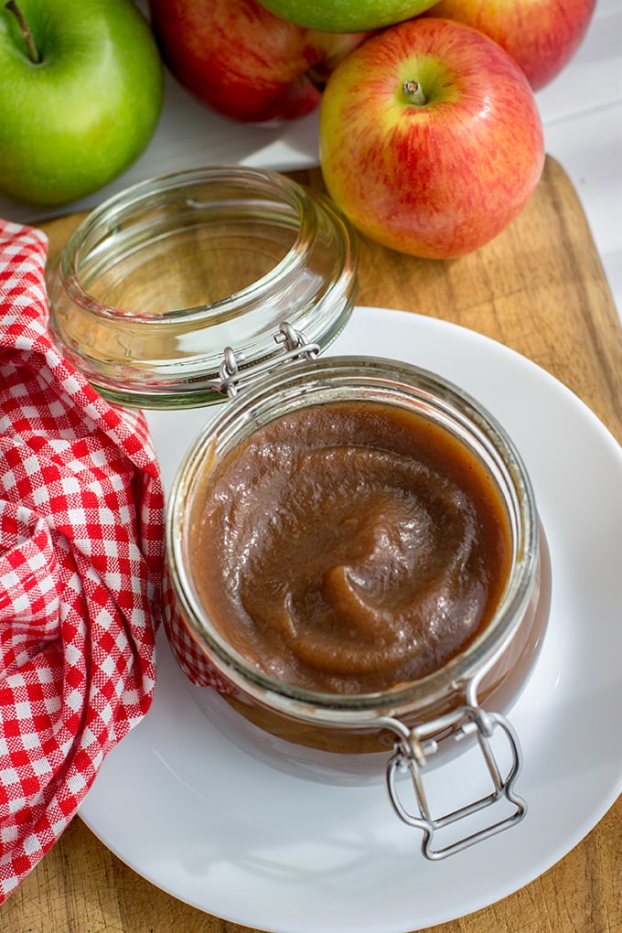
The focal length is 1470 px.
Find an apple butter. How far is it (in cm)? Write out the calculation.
Position in the image: (350, 546)
Edge pixels: (188, 557), (510, 538)
Span in pixels = √((510 - 188)² + (557 - 538)²) = 323 px
True span ≈ 8.4 cm
Distance = focal length × true span / span in pixels = 1470 × 8.4 / 323 = 38.2 cm
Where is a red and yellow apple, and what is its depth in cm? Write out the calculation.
Position in the image: (430, 137)
Edge pixels: (408, 21), (455, 257)
Span in pixels = √((455 - 408)² + (257 - 21)²) = 241 px
True span ≈ 7.6 cm
Distance = focal length × true span / span in pixels = 1470 × 7.6 / 241 = 46.4 cm
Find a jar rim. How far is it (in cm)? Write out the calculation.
Position in the image: (455, 664)
Edge pixels: (321, 720), (408, 365)
Span in pixels = √((408 - 321)² + (720 - 365)²) = 366 px
True span ≈ 9.1 cm
Distance = focal length × true span / span in pixels = 1470 × 9.1 / 366 = 36.5 cm
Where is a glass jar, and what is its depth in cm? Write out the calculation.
Position in the image: (402, 704)
Edge pixels: (290, 335), (439, 857)
Span in pixels = √((439 - 290)² + (857 - 335)²) = 543 px
True span ≈ 13.9 cm
Distance = focal length × true span / span in pixels = 1470 × 13.9 / 543 = 37.6 cm
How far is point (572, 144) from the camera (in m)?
0.538
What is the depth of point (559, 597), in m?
0.415
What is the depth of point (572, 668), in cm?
40.5
